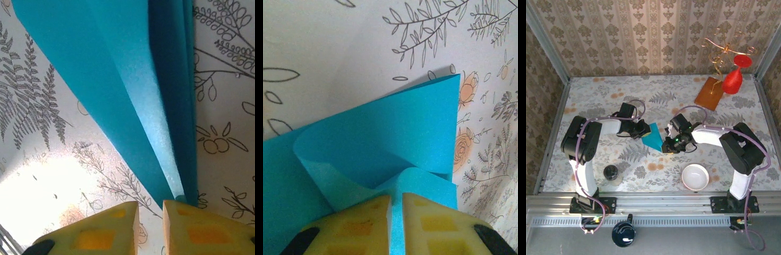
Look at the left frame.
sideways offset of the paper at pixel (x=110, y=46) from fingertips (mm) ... left by 15
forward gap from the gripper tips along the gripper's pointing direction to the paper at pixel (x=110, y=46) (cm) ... 2
